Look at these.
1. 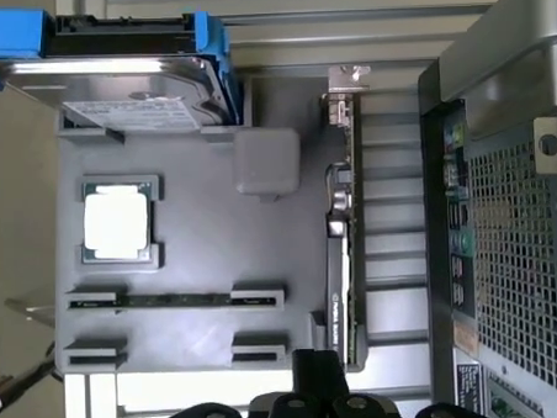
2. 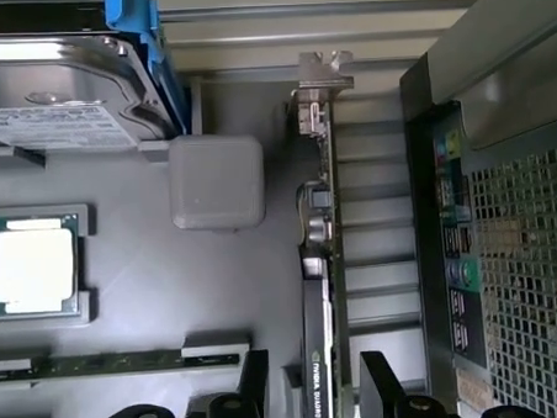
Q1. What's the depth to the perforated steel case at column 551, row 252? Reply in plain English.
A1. 18.5 centimeters from the camera.

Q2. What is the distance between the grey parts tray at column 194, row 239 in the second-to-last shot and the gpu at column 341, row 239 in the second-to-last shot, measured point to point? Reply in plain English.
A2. My estimate is 12.1 centimeters.

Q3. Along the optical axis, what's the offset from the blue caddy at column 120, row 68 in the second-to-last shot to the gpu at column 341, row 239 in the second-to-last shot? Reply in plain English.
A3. Looks like 6.5 centimeters.

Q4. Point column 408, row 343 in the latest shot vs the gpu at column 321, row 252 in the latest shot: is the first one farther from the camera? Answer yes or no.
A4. Yes

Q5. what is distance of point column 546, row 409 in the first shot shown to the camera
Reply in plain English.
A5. It's roughly 22.2 centimeters from the lens.

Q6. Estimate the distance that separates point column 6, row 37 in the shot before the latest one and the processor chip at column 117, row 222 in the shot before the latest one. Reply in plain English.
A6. Around 15.9 centimeters.

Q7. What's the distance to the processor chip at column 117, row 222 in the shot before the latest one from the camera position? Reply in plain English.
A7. It's roughly 32.8 centimeters from the lens.

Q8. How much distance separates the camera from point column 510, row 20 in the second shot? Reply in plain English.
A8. It's 17.3 centimeters away.

